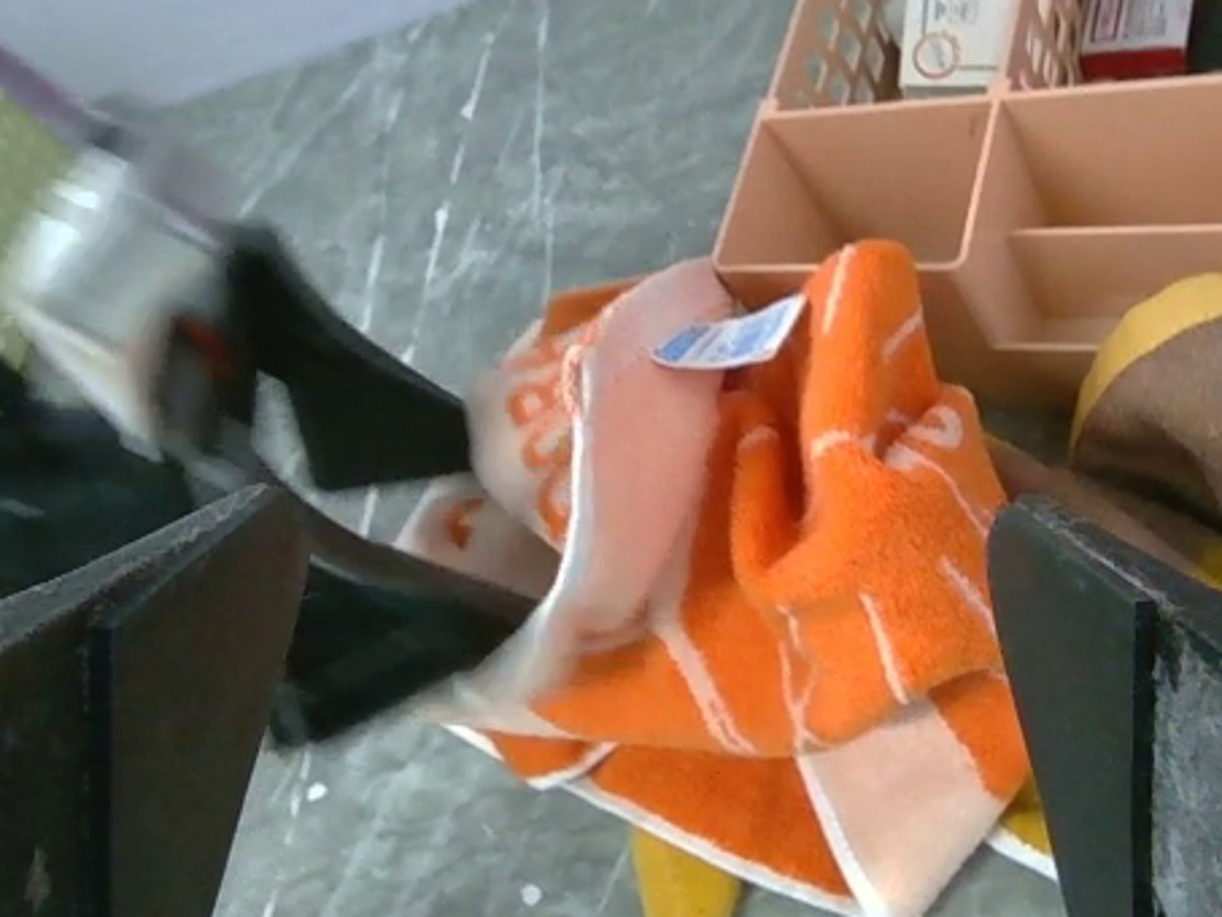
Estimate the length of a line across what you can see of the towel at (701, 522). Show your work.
Actual size: about 18.5 cm
Opposite edges: (670, 267), (745, 881)
Size in pixels = sqrt((745 - 670)^2 + (881 - 267)^2) = 619 px
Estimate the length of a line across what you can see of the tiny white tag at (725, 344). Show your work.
Actual size: about 3.6 cm
Opposite edges: (664, 363), (796, 323)
Size in pixels = sqrt((796 - 664)^2 + (363 - 323)^2) = 138 px
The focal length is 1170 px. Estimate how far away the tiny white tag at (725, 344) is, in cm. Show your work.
Depth = focal length * actual size / size in pixels = 1170 * 3.6 / 138 = 30.5 cm
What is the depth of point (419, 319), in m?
0.567
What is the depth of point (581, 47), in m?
0.617
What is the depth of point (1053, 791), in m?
0.124
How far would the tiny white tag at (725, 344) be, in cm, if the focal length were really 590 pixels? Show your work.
Depth = focal length * actual size / size in pixels = 590 * 3.6 / 138 = 15.4 cm
